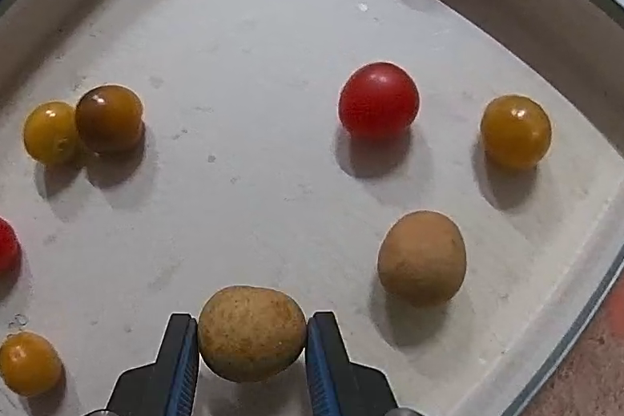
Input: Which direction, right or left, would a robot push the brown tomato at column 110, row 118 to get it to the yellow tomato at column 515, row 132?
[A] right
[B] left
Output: A
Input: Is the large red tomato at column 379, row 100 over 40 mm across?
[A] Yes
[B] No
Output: B
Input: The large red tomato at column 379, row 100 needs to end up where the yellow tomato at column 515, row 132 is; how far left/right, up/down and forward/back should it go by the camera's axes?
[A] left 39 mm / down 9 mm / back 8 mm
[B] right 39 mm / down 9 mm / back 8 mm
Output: B
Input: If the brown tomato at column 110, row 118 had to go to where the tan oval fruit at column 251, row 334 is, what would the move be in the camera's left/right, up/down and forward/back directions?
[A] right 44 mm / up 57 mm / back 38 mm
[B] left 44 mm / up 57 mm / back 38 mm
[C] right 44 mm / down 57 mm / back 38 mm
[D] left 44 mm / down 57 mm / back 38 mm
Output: C
